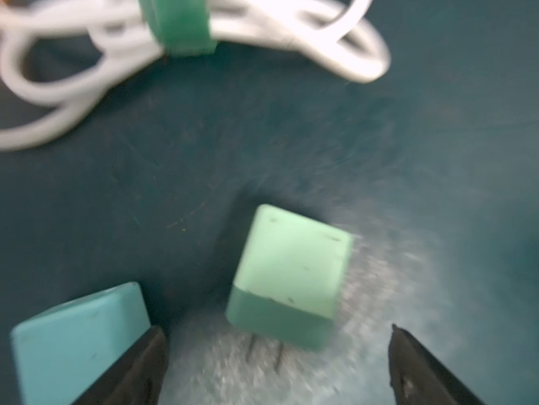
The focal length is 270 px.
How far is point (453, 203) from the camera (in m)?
0.13
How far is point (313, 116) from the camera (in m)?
0.13
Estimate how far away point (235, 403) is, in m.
0.13
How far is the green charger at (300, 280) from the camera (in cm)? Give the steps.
True size: about 3.9 cm
Endpoints: (239, 262), (341, 293)
Apparent size = sqrt((341 - 239)^2 + (293 - 262)^2) = 107 px
Distance = focal length * true size / apparent size = 270 * 3.9 / 107 = 9.8 cm
